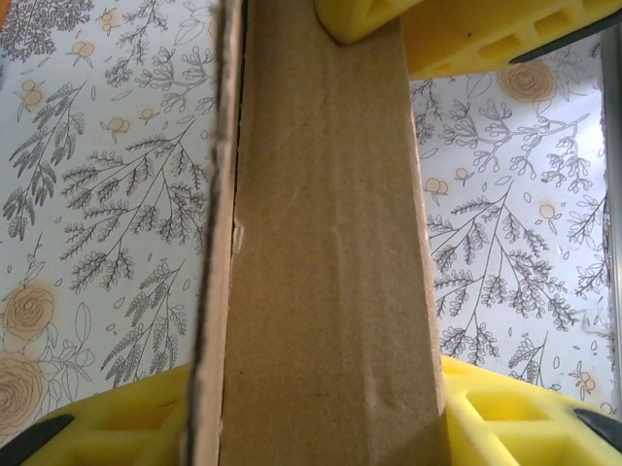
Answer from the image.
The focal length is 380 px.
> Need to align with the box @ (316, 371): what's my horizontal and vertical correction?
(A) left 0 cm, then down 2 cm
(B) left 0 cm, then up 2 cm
B
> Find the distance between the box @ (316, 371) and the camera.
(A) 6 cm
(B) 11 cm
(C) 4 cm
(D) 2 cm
A
